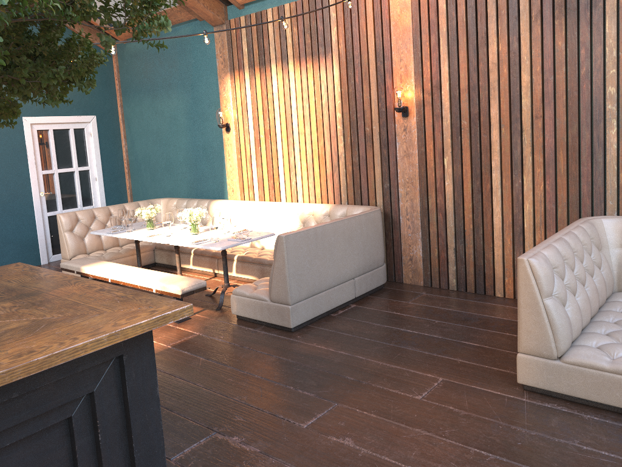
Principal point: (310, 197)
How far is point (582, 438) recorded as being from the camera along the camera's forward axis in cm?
283

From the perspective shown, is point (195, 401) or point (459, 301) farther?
point (459, 301)

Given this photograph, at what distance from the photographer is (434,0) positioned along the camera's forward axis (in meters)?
5.21

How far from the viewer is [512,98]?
15.9 feet

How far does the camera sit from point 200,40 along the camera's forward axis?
7549 millimetres

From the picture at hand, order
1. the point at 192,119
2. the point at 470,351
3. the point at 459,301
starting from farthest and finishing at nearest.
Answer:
the point at 192,119
the point at 459,301
the point at 470,351

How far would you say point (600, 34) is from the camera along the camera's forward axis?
171 inches

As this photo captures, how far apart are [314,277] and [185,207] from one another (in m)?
3.62

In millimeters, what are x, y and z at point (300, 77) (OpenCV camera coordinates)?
(-127, -1424, 6401)

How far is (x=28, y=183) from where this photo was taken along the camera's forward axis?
795cm

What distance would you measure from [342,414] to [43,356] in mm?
1943

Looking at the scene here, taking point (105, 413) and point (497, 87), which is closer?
point (105, 413)

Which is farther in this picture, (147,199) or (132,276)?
(147,199)

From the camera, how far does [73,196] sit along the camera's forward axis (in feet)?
28.0

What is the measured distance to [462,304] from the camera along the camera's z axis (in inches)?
199

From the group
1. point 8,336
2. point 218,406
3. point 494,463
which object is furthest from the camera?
point 218,406

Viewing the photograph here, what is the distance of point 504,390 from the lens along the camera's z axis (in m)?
3.39

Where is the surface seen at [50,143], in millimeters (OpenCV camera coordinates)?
(-3978, -815, 8215)

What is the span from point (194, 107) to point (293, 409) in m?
5.43

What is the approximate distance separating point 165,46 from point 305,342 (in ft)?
8.81

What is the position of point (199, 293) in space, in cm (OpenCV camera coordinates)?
(-125, 108, 602)

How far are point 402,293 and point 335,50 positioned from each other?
276 centimetres

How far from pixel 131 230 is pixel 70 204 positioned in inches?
106
